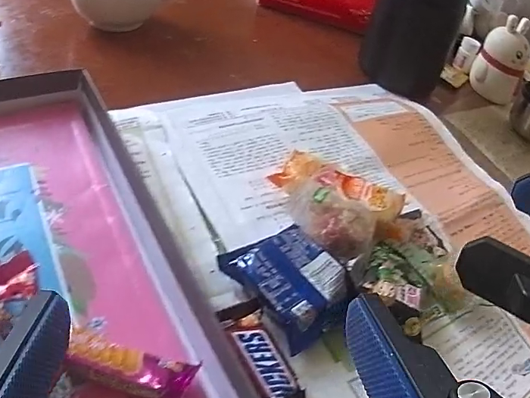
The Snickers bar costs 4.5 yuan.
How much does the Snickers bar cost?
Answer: 4.5 yuan
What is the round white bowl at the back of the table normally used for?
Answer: A bowl is normally used for holding or serving food.
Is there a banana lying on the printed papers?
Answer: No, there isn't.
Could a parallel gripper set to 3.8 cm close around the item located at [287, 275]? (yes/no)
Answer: No
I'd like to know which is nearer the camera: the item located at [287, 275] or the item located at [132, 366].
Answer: item located at [132, 366]
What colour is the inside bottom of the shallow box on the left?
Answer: It is mostly pink.
